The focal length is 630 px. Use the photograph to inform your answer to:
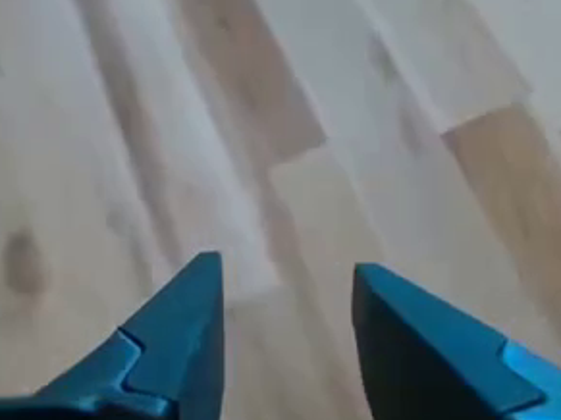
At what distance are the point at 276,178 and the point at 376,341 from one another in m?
0.189

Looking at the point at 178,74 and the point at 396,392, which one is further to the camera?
the point at 178,74

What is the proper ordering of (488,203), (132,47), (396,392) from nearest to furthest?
(396,392) → (488,203) → (132,47)

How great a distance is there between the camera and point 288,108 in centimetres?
29.0

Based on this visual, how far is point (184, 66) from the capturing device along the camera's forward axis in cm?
30.5

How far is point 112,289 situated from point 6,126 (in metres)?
0.108

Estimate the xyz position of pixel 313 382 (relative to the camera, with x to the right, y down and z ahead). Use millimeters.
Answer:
(12, 68, 251)

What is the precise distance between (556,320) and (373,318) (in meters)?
0.176

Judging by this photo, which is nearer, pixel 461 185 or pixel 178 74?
pixel 461 185

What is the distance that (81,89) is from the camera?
310mm

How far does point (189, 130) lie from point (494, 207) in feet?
0.457

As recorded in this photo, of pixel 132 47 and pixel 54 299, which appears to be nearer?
pixel 54 299

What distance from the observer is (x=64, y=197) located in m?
0.293

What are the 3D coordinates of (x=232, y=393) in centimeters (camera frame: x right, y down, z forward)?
(-2.0, 7.4, 25.4)

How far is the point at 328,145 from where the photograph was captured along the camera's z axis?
0.281m

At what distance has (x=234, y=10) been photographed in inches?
12.23

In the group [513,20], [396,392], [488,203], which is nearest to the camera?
[396,392]

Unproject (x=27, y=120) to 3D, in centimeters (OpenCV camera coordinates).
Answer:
(-12.9, -4.6, 30.9)

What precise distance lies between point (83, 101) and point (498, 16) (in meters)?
0.203

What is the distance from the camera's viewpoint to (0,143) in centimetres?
30.7

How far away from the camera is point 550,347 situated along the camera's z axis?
24.2 centimetres

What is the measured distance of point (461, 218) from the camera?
262mm
